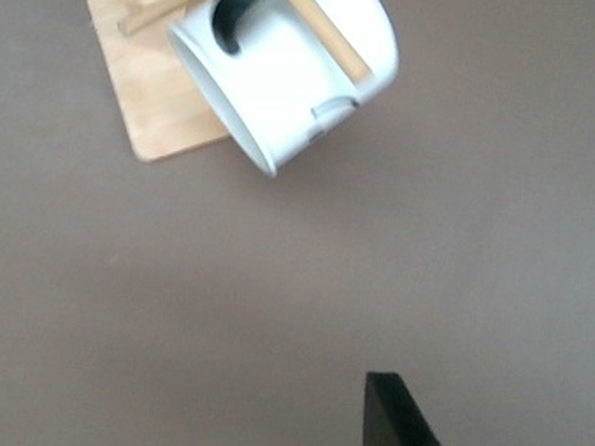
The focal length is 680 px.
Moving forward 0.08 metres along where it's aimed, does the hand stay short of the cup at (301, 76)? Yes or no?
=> yes
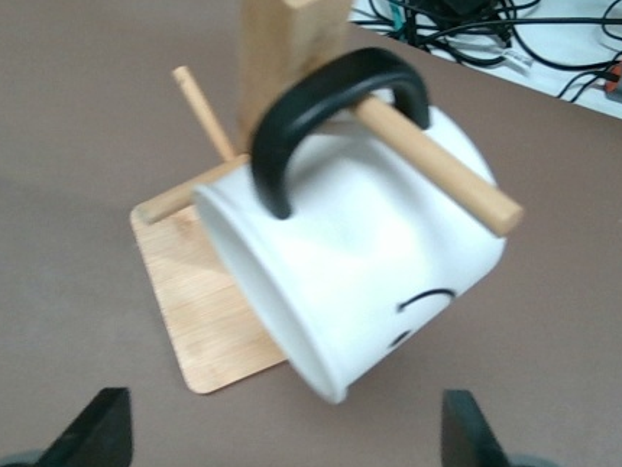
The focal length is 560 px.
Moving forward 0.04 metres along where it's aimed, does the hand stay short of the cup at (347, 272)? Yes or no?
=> no
